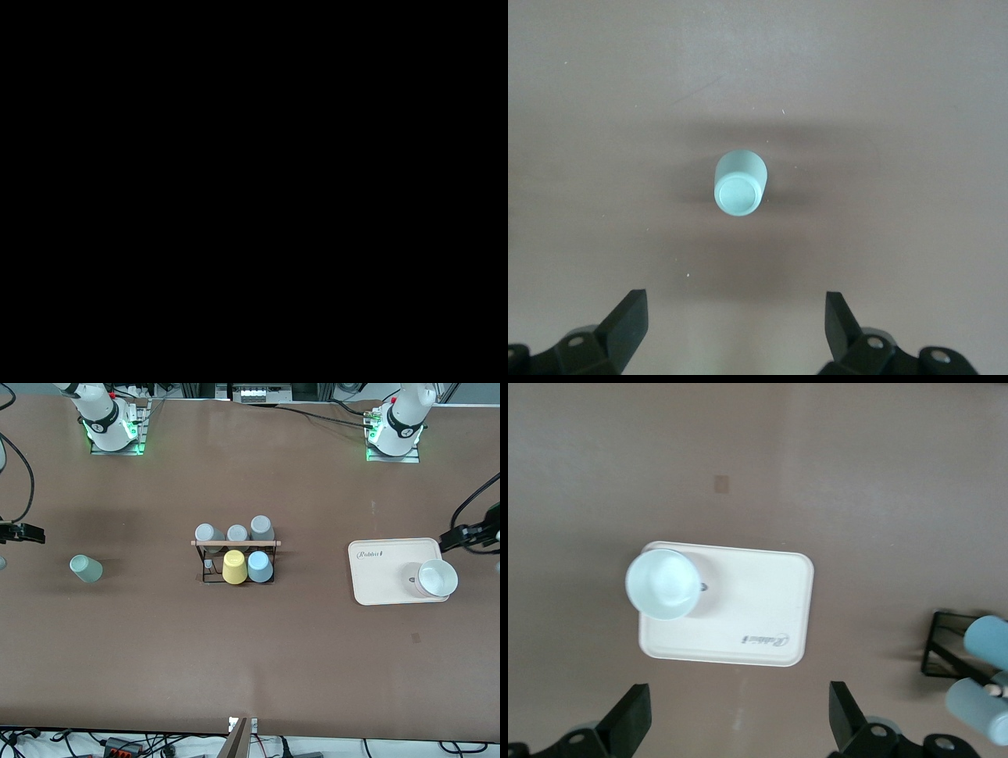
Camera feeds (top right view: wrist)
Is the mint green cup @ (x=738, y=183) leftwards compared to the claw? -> Yep.
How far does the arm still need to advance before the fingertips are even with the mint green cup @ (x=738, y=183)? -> 192 mm.
